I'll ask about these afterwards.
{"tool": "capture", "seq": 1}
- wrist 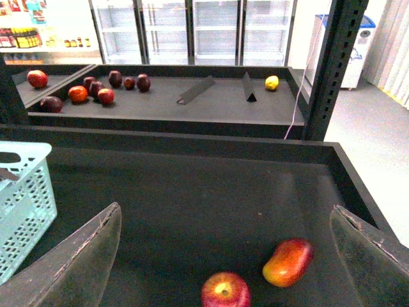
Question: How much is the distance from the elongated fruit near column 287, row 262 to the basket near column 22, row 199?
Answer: About 50.7 cm, straight-line.

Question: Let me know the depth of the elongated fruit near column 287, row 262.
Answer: Estimated at 45.6 cm.

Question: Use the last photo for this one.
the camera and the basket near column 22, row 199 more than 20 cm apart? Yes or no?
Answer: Yes

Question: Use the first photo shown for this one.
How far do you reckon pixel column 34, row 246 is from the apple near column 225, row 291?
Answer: I get 41.6 cm.

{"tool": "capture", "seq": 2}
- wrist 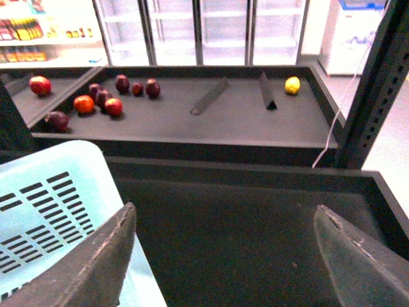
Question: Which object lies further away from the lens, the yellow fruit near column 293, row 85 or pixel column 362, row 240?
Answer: The more distant is the yellow fruit near column 293, row 85.

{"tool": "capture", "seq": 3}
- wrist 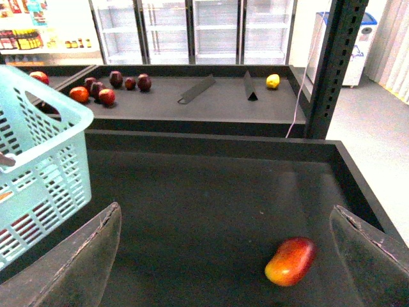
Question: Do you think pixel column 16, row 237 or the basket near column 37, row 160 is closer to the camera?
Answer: The nearer one is the basket near column 37, row 160.

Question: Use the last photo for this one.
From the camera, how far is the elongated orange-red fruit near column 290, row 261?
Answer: I'd say 45.5 cm.

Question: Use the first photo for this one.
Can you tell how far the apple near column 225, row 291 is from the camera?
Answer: It's 40.6 cm away.

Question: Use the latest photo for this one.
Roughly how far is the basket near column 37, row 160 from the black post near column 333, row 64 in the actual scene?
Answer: About 68.1 cm, straight-line.

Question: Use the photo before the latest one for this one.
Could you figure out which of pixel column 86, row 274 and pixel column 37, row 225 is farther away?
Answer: I'd go with pixel column 37, row 225.

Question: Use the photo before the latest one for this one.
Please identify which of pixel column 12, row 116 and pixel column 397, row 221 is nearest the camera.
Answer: Pixel column 397, row 221, by the look of it.

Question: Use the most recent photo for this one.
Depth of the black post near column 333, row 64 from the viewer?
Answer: About 65.1 cm.

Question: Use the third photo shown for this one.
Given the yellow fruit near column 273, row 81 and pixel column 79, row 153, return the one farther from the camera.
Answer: The yellow fruit near column 273, row 81 is the more distant one.

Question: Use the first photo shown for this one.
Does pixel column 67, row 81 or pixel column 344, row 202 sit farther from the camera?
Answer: Pixel column 67, row 81.

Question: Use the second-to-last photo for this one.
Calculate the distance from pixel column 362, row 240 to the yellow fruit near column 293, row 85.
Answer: It comes to 121.7 cm.

